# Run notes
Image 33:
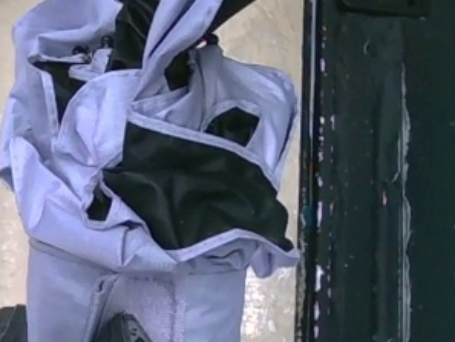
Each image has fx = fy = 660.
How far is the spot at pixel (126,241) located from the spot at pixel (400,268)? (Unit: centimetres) 38.2
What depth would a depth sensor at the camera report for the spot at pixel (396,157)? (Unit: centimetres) 51.4
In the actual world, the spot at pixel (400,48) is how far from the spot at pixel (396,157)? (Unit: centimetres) 8.5
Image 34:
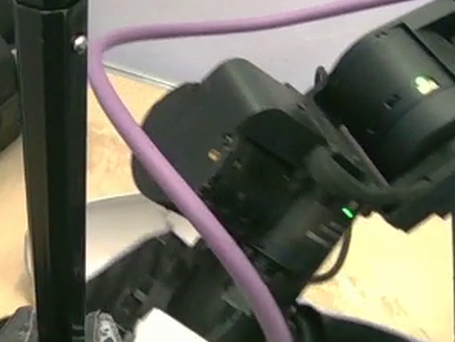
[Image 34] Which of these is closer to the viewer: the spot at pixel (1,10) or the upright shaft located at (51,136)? upright shaft located at (51,136)
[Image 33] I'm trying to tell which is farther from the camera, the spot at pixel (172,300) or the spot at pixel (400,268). spot at pixel (400,268)
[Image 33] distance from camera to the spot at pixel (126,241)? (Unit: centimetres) 13.9
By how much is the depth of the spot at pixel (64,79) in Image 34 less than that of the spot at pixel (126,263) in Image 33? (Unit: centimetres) 5.7
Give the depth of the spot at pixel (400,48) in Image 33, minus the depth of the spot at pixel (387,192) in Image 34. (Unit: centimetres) 23.7
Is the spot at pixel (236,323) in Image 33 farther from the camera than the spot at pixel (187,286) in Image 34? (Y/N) N
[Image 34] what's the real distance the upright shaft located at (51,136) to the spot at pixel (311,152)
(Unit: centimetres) 21.5
